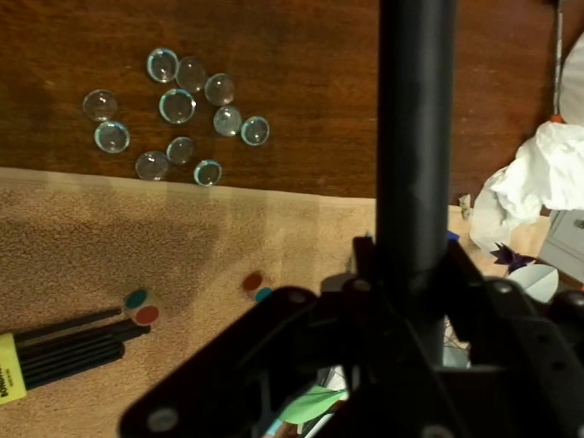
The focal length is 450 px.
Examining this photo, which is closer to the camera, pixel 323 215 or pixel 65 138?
pixel 65 138

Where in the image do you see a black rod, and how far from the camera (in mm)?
(415, 122), 135 mm

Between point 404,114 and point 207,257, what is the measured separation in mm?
235

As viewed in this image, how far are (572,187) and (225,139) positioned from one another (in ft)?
1.264

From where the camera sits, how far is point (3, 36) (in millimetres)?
224

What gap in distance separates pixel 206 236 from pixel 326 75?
5.74 inches

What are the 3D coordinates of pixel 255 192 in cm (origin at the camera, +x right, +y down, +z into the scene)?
(-2.7, -2.0, 33.9)

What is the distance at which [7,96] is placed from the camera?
236mm

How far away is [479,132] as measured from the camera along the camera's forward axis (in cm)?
44.4

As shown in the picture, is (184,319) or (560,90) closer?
(184,319)

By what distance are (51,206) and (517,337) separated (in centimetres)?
25.8

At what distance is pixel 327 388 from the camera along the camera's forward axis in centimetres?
43.6

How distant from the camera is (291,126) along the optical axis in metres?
0.328

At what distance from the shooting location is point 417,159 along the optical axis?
13.7 centimetres

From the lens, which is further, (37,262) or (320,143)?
(320,143)

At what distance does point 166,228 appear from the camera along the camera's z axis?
0.312 metres

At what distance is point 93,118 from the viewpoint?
26.0cm

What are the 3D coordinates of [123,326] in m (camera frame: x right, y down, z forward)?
(-0.118, 0.076, 0.323)

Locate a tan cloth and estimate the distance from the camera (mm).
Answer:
[52,236], 277 mm
